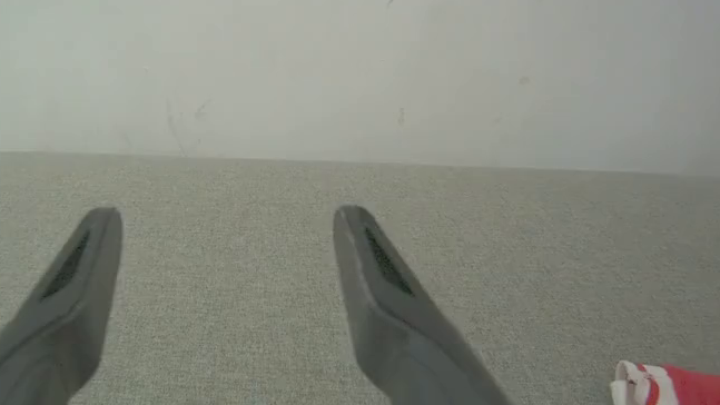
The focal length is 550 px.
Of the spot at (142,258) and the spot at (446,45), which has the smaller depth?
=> spot at (142,258)
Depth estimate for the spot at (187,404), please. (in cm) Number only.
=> 25.2
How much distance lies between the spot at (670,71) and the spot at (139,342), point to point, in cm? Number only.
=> 61.5
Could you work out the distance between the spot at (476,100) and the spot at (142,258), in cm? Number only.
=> 43.0
